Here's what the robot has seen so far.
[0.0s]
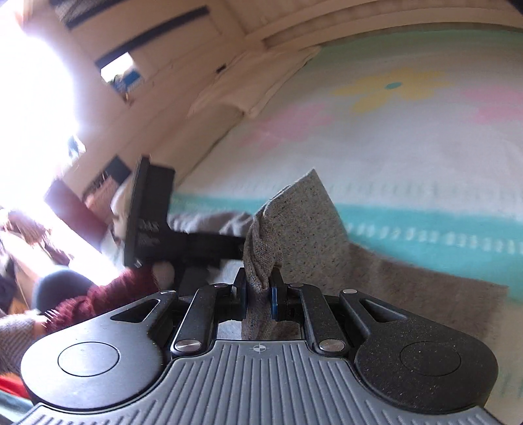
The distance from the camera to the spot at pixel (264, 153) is 549 millimeters.
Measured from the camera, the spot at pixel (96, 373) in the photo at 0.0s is 41 millimeters away.
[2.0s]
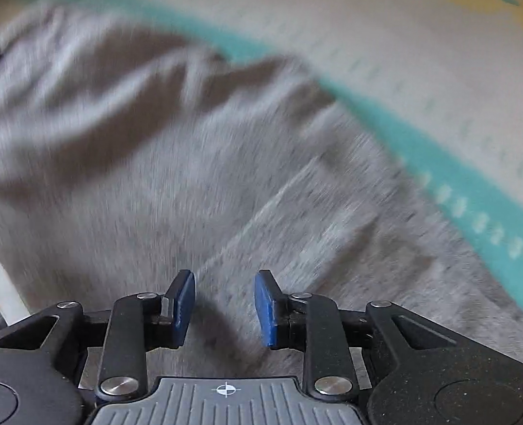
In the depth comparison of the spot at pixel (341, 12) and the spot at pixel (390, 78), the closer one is the spot at pixel (390, 78).
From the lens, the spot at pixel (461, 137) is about 261 millimeters away.
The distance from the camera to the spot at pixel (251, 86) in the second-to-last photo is 850 millimeters.
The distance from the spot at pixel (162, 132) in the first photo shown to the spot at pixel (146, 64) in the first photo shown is 351 millimeters.
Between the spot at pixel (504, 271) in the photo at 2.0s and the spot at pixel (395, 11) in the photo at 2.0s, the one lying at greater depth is the spot at pixel (395, 11) in the photo at 2.0s.
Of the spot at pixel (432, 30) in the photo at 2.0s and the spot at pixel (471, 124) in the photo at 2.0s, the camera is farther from the spot at pixel (432, 30) in the photo at 2.0s.
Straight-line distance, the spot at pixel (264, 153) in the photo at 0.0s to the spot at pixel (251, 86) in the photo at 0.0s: 484 millimeters.
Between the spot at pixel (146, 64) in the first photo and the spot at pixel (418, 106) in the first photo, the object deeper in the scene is the spot at pixel (146, 64) in the first photo.
